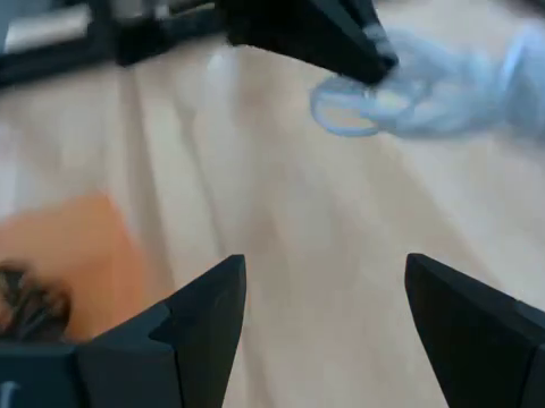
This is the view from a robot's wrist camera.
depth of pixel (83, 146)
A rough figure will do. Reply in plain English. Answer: I'd estimate 40 cm.
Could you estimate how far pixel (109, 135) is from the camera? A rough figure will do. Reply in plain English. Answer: Approximately 40 cm.
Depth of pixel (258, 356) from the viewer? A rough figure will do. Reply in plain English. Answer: Close to 25 cm.
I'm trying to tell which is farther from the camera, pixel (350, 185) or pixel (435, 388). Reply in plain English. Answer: Pixel (350, 185) is further away.
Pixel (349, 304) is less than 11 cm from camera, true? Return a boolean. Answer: false
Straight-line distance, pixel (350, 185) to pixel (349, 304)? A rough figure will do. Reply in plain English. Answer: 11 cm or so.
